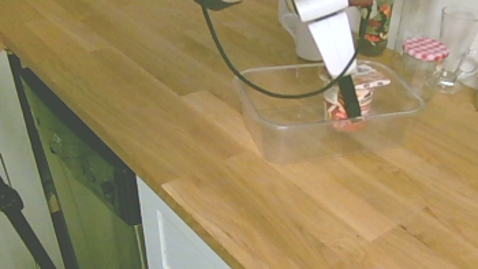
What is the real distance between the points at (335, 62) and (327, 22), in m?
0.049
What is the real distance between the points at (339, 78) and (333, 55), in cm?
6.9
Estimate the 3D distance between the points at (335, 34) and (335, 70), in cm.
4.5
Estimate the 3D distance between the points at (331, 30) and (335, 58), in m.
0.034
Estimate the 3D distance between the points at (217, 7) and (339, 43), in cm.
15.3
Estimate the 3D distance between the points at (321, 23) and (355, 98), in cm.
14.0
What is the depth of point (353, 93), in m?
0.765
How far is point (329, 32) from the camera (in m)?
0.666
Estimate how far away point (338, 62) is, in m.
0.683
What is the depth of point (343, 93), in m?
0.763
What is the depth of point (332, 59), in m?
0.681
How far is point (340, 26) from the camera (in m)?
0.665
